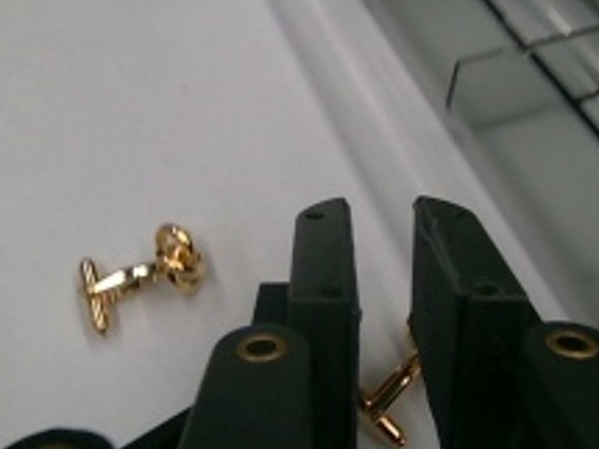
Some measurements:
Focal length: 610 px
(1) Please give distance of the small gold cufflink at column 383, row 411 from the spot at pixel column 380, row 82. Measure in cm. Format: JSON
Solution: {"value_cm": 9.3}
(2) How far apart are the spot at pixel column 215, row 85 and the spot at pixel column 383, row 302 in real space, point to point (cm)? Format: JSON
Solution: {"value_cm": 7.7}
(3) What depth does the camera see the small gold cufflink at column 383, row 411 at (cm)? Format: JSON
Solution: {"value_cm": 10.8}
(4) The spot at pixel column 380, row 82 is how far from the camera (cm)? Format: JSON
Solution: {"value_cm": 16.5}
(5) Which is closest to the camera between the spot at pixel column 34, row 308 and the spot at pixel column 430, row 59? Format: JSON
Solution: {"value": "spot at pixel column 34, row 308"}
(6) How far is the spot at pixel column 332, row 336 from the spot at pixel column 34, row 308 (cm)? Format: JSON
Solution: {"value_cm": 8.2}
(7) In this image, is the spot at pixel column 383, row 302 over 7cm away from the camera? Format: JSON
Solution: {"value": true}
